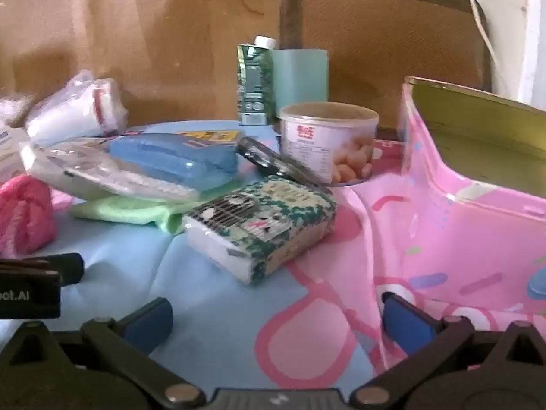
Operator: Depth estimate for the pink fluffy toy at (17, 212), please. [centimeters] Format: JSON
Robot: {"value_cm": 18.0}
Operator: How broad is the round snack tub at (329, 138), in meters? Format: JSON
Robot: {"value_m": 0.074}
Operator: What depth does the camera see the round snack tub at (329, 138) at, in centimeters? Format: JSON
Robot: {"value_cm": 23.5}
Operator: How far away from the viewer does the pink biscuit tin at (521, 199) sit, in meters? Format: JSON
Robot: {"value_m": 0.106}
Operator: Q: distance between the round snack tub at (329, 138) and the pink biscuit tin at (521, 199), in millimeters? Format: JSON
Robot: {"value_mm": 153}
